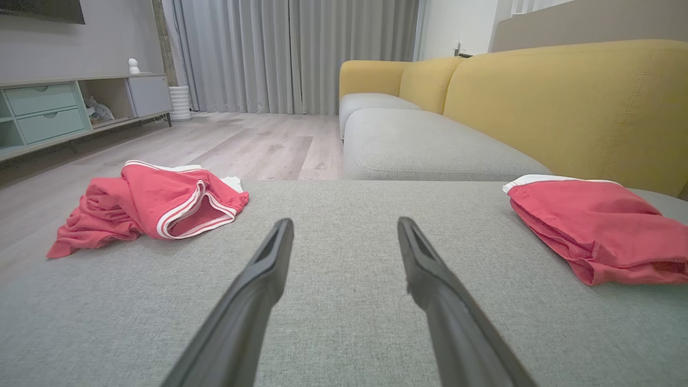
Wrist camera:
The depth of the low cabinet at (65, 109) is 1.5 m.
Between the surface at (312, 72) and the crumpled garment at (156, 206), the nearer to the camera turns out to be the crumpled garment at (156, 206).
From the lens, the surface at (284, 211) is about 0.4 m away.
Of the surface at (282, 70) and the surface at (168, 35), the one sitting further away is the surface at (282, 70).
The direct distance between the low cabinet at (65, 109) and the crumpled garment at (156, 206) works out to 2.0 m.
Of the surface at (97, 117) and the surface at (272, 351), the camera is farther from the surface at (97, 117).
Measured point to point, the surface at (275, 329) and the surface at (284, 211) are 0.2 m apart.
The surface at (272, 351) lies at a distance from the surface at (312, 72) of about 3.7 m.
